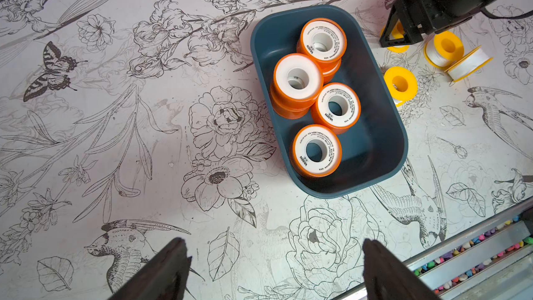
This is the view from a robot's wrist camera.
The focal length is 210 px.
<question>Trimming the image from the top edge downward, which of the yellow-flanged sealing tape spool near (400, 79) or the yellow spool near (396, 30) stays visible longer?</question>
<answer>the yellow-flanged sealing tape spool</answer>
<question>Would turning the camera right swing it away from or toward the yellow spool near (396, 30)?</question>
<answer>toward</answer>
